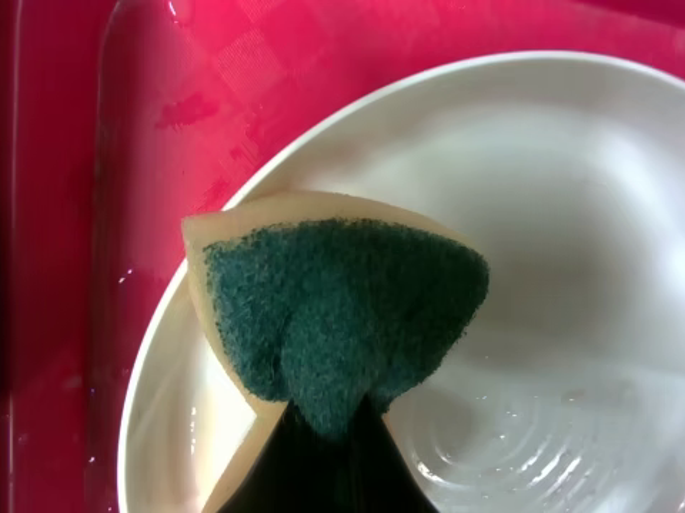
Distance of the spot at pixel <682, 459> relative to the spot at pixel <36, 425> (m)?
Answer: Approx. 0.186 m.
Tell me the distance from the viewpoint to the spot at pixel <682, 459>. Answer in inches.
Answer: Approx. 5.8 in.
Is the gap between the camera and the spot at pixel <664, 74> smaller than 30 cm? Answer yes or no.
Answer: Yes.
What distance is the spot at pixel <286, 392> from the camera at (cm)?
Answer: Approx. 8.7 cm.
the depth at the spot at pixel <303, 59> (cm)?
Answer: Approx. 10.5 cm.
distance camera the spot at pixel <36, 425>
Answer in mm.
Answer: Approx. 103 mm.
